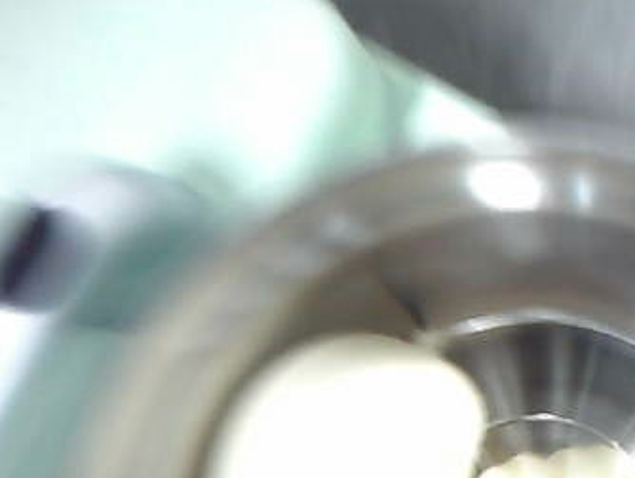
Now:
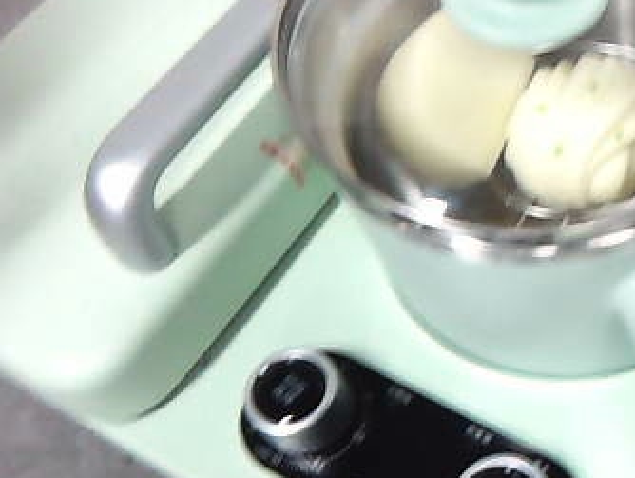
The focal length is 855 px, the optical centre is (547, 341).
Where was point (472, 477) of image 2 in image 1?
out of view
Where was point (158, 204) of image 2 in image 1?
out of view
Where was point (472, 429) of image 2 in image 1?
out of view
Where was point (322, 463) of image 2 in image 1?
out of view
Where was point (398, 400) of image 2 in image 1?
out of view
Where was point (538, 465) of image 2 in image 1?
out of view
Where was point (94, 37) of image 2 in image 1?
out of view
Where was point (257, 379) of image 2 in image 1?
out of view
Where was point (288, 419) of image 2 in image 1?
out of view
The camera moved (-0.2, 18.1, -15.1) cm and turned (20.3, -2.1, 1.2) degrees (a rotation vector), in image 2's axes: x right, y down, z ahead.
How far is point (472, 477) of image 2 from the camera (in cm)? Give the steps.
Match in image 1: out of view, so can't triangulate
Depth by eye ≈ 27.2 cm
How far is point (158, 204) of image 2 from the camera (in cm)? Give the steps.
Match in image 1: out of view, so can't triangulate
Depth by eye ≈ 30.7 cm
